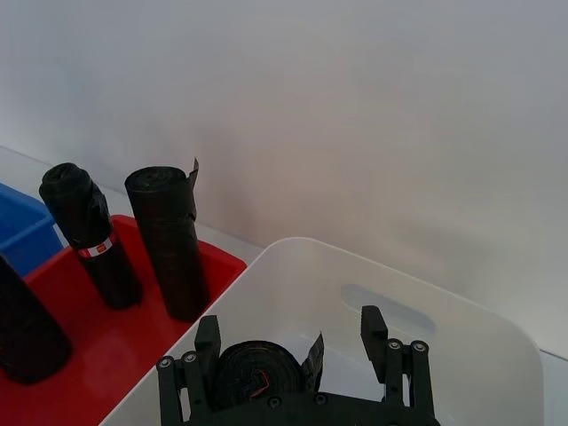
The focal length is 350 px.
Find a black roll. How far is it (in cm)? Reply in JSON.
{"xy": [74, 199], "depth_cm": 27.8}
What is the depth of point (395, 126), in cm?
27.6
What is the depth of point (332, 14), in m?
0.25
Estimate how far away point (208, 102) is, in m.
0.35
